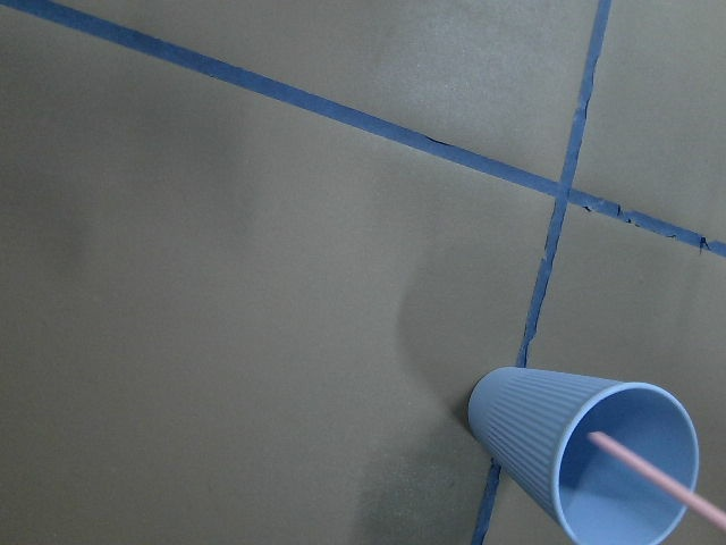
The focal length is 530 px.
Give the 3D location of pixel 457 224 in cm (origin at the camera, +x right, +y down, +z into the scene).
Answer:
(5.9, -3.2, 33.3)

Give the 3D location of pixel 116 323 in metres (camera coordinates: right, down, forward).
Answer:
(-0.131, 0.025, 0.279)

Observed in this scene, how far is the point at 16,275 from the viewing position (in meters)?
0.265

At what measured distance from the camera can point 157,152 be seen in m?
0.282

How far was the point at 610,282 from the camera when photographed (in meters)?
0.367

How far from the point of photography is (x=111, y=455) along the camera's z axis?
0.280 meters

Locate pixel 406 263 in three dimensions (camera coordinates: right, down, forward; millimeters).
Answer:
(26, -7, 324)

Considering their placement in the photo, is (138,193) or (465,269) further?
(465,269)

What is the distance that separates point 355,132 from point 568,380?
0.182 meters

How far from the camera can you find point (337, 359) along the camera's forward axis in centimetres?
31.4

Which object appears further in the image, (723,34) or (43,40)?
(723,34)

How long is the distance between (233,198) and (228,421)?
125 mm

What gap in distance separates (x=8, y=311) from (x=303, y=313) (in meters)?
0.150

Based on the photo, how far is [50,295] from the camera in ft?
0.884

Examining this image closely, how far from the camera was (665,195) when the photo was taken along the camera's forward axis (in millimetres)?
378

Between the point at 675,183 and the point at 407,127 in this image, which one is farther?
the point at 675,183

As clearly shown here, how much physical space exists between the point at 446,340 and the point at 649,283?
16.2cm

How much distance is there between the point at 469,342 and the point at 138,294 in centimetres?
19.8

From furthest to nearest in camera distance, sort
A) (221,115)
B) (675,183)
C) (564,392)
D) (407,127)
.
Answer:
1. (675,183)
2. (407,127)
3. (221,115)
4. (564,392)

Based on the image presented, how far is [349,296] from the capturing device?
0.315 metres

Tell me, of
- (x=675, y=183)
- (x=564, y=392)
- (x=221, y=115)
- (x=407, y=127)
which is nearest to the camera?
(x=564, y=392)

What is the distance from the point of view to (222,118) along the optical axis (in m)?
0.291

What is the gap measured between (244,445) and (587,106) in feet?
1.016
